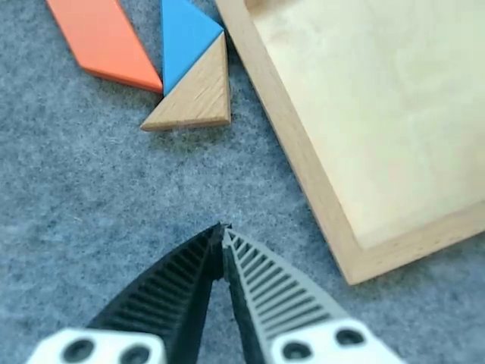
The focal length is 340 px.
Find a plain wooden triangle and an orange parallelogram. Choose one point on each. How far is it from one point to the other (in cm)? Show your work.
Plain wooden triangle: at (198, 102), depth: about 12.7 cm
Orange parallelogram: at (100, 34), depth: about 13.3 cm
Difference across the image: about 4.7 cm
Depth difference = 13.3 - 12.7 = 0.6 cm
Total distance = sqrt(difference across the image^2 + depth difference^2) = sqrt(4.7^2 + 0.6^2) = 4.7 cm
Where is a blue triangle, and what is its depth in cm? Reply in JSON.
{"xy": [189, 32], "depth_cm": 13.0}
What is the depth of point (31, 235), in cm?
14.1
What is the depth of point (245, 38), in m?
0.13
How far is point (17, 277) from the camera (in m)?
0.14
